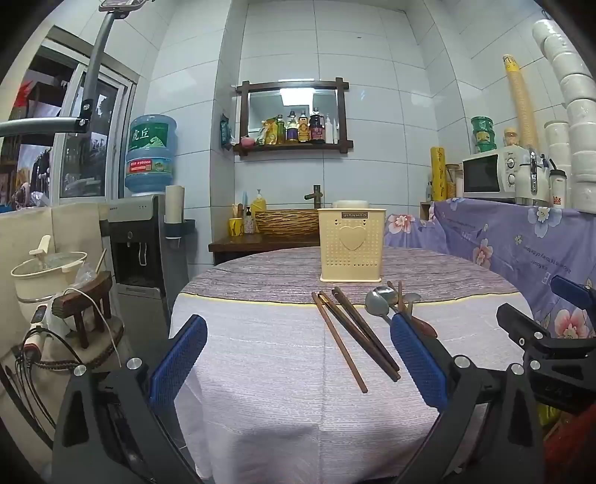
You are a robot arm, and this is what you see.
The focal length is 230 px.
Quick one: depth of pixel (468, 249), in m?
0.877

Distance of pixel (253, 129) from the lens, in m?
1.403

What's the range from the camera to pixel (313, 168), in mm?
1431

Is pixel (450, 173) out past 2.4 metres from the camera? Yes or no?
no

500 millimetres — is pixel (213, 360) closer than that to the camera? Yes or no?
yes

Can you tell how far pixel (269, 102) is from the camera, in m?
1.356

